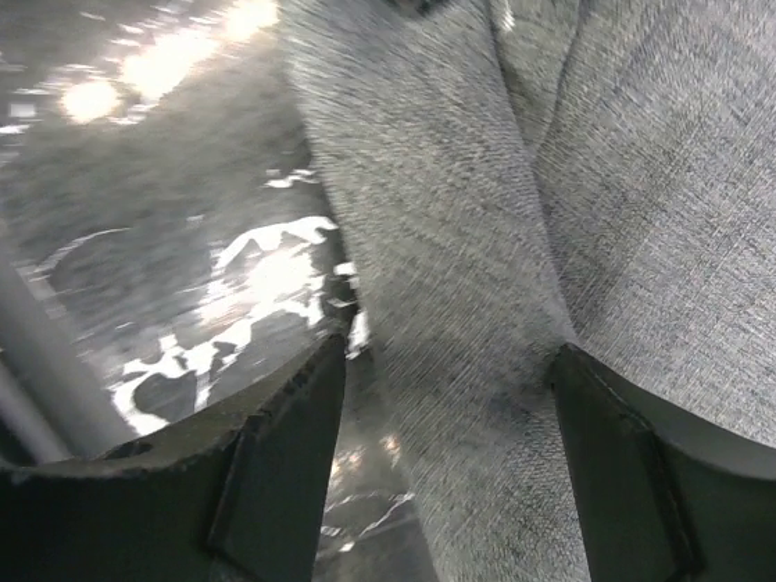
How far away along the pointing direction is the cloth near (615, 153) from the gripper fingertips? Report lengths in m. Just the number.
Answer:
0.044
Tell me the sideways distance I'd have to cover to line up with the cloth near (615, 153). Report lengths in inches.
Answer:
right: 1.9
